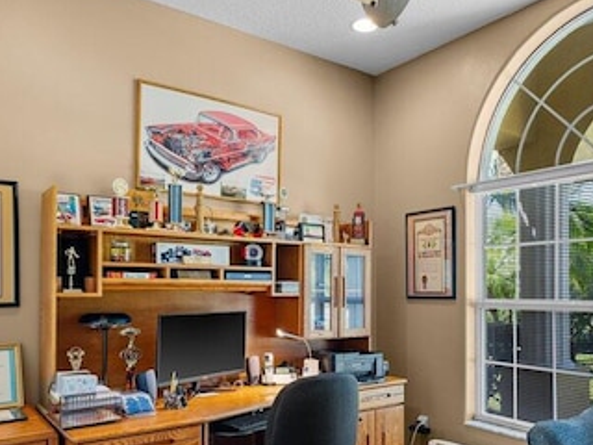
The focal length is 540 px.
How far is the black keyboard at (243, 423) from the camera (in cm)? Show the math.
Endpoints: (211, 432), (269, 417)
Physical span ~ 31.1 cm
Span in the image = sqrt((269 - 211)**2 + (432 - 417)**2) = 60 px
Depth = focal length * physical span / span in the image = 540 * 31.1 / 60 = 279.9 cm
